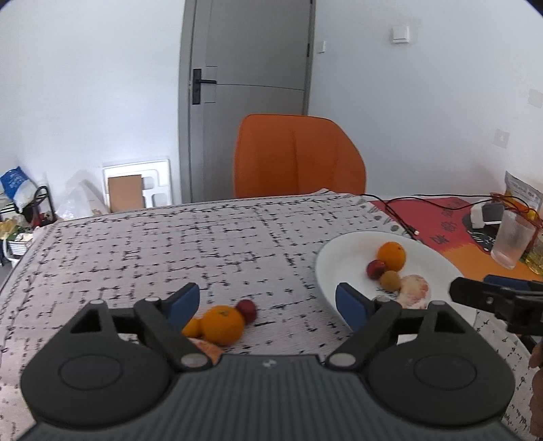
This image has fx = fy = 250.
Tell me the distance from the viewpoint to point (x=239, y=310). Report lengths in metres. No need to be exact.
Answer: 0.23 metres.
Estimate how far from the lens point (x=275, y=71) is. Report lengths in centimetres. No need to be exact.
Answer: 146 centimetres.
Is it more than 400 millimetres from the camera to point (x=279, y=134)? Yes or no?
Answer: Yes.
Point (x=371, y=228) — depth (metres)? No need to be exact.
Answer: 0.43 metres.
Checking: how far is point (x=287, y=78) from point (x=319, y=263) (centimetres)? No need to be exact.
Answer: 163 centimetres.
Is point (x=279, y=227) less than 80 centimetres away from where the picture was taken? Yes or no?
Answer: Yes.
